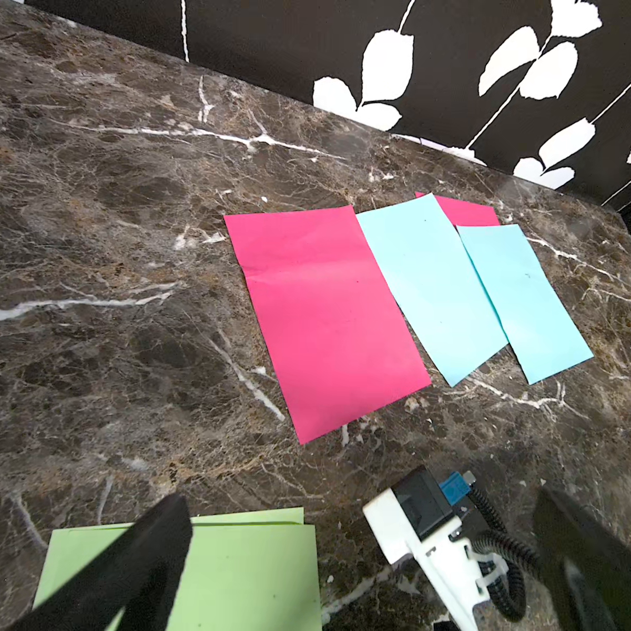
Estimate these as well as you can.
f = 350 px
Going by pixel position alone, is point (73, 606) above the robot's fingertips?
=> No
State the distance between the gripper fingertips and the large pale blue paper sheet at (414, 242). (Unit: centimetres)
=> ~37.2 cm
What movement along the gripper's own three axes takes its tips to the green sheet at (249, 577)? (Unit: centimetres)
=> Left by 7.0 cm, down by 16.0 cm, forward by 6.7 cm
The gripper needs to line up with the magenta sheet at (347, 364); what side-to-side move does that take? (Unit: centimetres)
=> Left by 0.9 cm
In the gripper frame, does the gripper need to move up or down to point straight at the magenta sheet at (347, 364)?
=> Down
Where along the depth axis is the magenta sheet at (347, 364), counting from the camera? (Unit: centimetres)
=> ~32.5 cm
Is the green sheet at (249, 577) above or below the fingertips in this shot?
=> Below
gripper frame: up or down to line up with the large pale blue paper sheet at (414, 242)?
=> Down
